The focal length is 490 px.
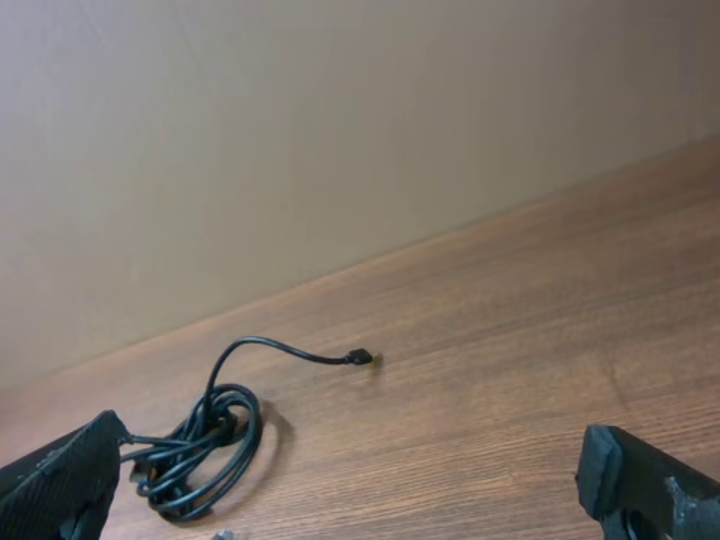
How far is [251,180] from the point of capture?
0.61m

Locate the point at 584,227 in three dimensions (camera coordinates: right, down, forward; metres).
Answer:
(0.228, -0.043, 0.493)

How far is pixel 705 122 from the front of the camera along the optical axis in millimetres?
537

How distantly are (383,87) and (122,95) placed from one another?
1.018 ft

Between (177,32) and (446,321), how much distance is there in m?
0.43

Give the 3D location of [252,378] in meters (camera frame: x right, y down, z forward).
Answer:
(-0.113, 0.114, 0.511)

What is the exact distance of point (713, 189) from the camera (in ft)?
1.49

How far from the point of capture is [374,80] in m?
0.54

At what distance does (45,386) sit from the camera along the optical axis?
754mm

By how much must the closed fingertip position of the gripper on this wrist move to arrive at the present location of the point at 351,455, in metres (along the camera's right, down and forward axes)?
(-0.005, 0.102, 0.263)

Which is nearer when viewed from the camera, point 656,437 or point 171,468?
point 656,437

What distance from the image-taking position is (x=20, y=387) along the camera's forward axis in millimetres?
798

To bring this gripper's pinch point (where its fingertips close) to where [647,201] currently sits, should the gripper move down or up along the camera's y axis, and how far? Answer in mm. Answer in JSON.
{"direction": "up", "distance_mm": 103}

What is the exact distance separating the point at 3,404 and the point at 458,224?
2.491 ft

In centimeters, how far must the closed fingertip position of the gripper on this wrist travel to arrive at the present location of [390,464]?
26.1

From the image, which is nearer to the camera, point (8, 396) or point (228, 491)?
point (228, 491)

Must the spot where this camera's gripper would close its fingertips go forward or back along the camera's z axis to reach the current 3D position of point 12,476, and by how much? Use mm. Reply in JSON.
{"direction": "back", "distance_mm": 27}

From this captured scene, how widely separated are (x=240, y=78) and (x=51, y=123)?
0.25 metres

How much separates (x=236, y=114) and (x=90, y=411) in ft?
1.35

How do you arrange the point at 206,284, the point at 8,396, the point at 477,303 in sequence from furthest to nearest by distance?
the point at 8,396 > the point at 206,284 > the point at 477,303

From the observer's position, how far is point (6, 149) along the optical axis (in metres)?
0.62

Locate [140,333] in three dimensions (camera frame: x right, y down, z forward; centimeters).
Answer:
(-33.6, 9.8, 74.0)

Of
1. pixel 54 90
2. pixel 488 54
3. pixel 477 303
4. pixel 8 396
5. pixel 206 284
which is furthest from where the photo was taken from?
pixel 8 396

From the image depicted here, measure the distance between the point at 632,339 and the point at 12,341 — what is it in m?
0.86

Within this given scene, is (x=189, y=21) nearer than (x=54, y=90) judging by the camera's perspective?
Yes

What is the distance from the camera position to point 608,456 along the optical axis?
88 mm

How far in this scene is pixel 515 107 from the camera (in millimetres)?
547
